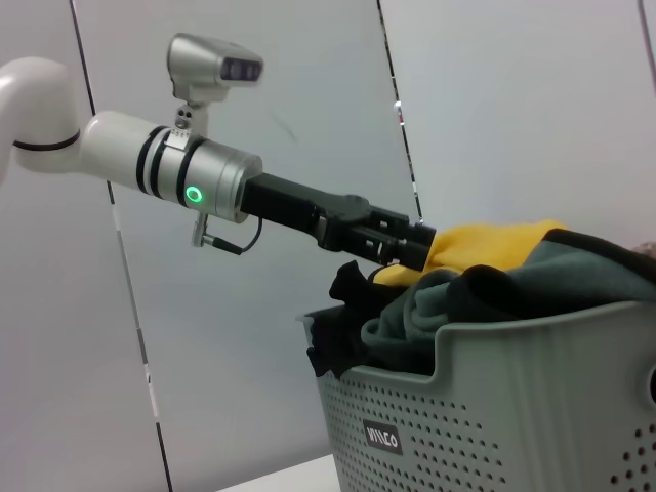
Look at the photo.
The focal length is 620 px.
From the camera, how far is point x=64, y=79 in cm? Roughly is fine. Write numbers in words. Forty-eight centimetres.
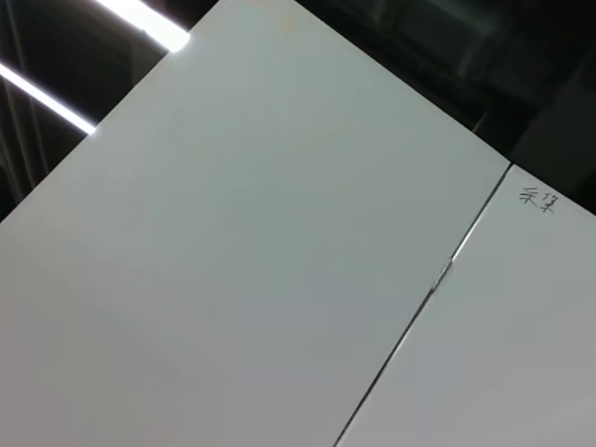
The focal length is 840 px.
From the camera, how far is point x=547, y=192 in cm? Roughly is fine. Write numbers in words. One hundred one centimetres.
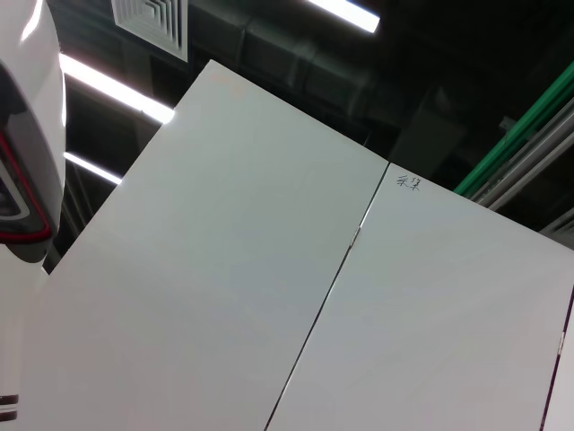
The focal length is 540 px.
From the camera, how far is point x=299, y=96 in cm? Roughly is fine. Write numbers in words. Three hundred fifty-two centimetres.
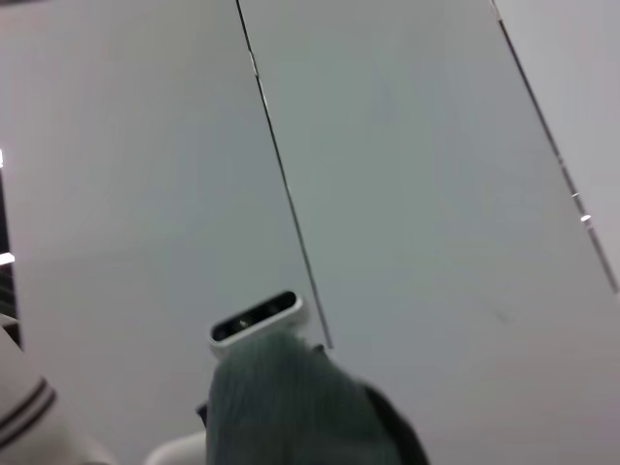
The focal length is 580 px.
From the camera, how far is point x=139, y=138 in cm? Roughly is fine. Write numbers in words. Eighty-eight centimetres.
